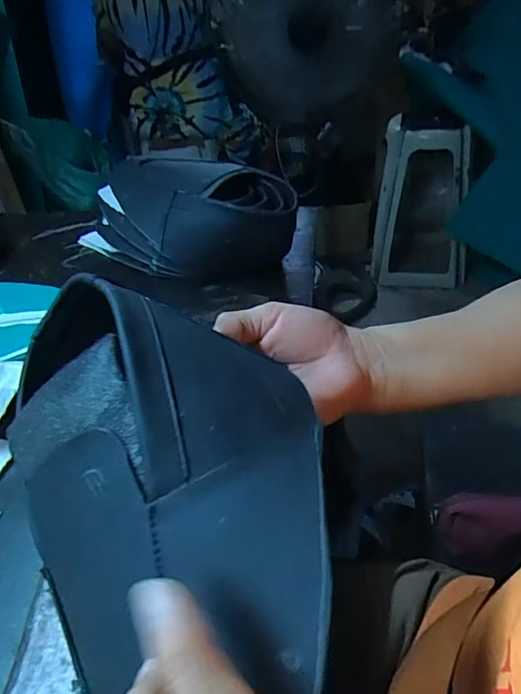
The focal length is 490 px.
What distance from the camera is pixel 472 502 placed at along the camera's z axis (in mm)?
531

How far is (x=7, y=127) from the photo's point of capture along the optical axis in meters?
1.743

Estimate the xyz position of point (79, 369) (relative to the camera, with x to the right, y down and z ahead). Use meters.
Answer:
(-0.082, 0.010, 0.222)

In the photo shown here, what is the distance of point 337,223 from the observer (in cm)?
188.0

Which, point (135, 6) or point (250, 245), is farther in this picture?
point (135, 6)

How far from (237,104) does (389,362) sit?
1.627 metres

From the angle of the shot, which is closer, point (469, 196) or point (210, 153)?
point (469, 196)

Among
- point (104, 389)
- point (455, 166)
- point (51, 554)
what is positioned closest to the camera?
point (104, 389)

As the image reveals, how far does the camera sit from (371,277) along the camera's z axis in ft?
6.009

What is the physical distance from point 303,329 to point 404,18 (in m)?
1.843

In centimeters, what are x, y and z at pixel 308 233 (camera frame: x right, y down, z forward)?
(6.8, -16.2, 70.0)

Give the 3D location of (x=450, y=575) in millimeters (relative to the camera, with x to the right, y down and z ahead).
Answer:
(172, 207, 444)

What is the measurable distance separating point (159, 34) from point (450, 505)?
177.2cm

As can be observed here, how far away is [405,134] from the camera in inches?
58.00

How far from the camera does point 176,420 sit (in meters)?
0.198

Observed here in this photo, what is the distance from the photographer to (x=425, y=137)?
1.484 m

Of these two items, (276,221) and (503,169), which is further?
(503,169)

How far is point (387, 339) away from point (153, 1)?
71.89 inches

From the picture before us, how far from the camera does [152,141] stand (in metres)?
1.760

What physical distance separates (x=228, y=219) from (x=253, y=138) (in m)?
1.367

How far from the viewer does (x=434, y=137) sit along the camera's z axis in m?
1.493

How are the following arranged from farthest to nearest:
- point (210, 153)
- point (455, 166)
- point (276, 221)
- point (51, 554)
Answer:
point (210, 153)
point (455, 166)
point (276, 221)
point (51, 554)

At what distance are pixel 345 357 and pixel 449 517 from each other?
1.091 feet
